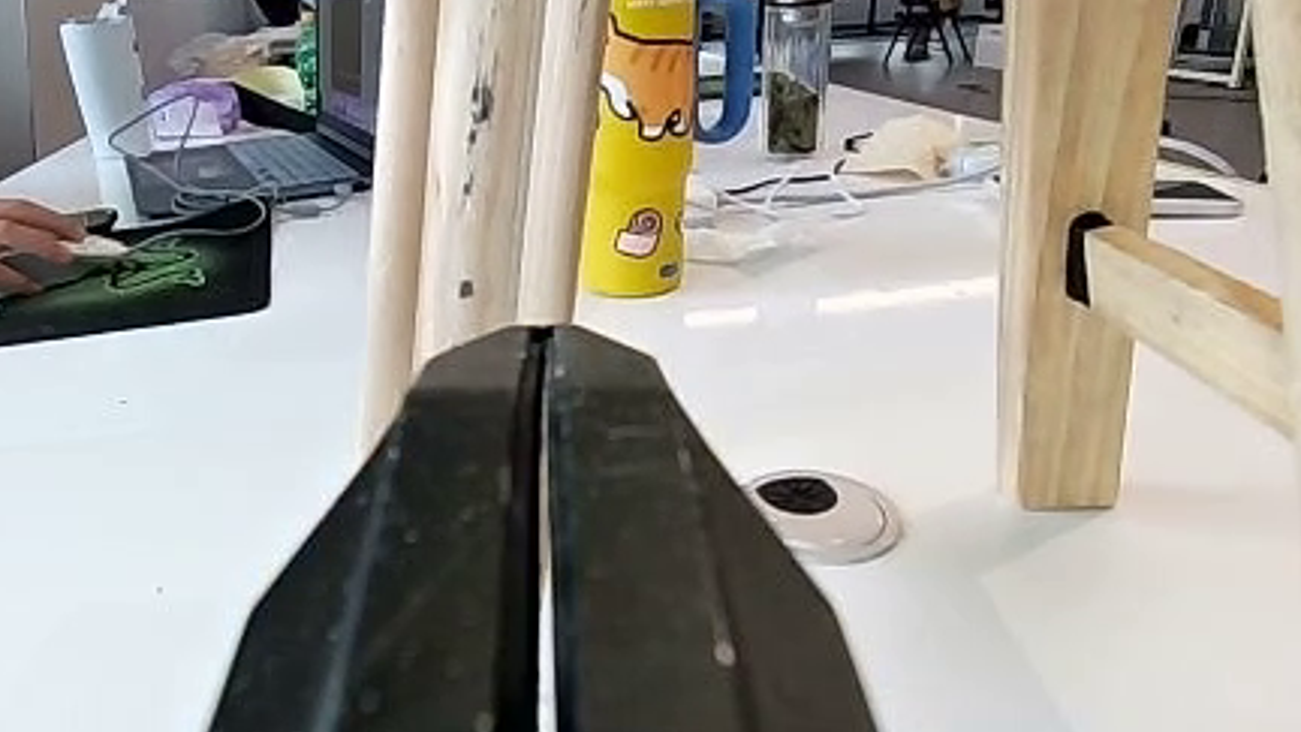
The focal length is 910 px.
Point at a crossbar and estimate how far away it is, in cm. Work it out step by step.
Location: (1191, 326)
Edges: (1172, 361), (1224, 276)
Apparent size = sqrt((1224 - 1172)**2 + (361 - 276)**2) = 100 px
Physical size ~ 2.4 cm
Distance = focal length * physical size / apparent size = 910 * 2.4 / 100 = 21.8 cm
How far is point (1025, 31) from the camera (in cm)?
24.5
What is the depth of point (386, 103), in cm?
15.8
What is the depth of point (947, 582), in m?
0.296
